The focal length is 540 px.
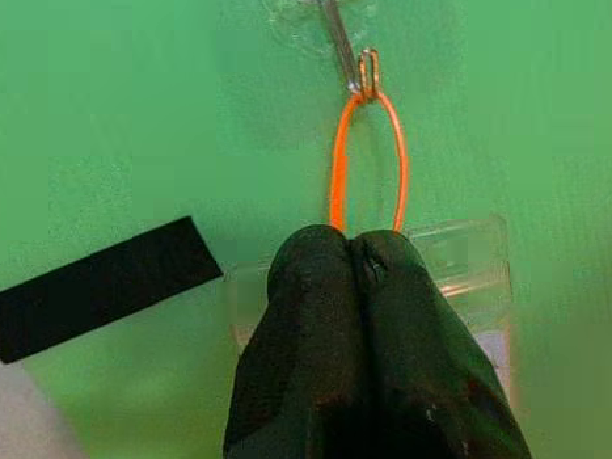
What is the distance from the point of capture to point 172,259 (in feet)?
0.407

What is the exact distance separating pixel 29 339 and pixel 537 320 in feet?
0.424

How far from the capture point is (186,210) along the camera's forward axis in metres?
0.121

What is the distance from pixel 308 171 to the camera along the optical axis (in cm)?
12.2

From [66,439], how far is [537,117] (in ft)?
0.468

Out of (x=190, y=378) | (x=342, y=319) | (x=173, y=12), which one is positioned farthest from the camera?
(x=190, y=378)

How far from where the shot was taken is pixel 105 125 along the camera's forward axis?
0.113 m

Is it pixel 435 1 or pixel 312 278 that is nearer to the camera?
pixel 312 278

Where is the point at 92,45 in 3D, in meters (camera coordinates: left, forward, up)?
(0.044, 0.108, 0.038)

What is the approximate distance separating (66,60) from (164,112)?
2.2 cm

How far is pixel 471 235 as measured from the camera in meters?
0.134

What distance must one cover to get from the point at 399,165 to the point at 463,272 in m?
0.034

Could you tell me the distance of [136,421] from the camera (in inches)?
5.37

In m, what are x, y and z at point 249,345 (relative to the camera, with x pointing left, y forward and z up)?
(0.008, 0.074, -0.016)

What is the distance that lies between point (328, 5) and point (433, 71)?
0.028 meters

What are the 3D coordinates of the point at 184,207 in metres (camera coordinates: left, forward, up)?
(0.028, 0.121, 0.005)

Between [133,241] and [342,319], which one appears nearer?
[342,319]

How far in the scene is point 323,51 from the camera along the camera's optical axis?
0.379ft

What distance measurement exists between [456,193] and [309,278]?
0.064 m

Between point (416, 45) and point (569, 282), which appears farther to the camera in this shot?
point (569, 282)

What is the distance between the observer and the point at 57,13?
0.105m

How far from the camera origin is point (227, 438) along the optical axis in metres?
0.062

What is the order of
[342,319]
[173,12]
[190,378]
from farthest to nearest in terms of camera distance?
[190,378] → [173,12] → [342,319]
